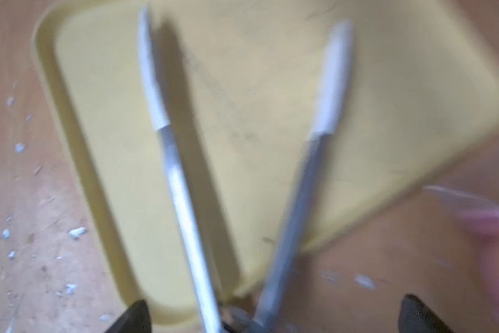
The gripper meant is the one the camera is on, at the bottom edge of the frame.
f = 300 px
The gripper's remaining advance to be level with the yellow tray near (249, 4) is 8 inches.
With the gripper as reference, the yellow tray near (249, 4) sits to the left.
The gripper, to aim squarely at the yellow tray near (249, 4), must move in the image up.
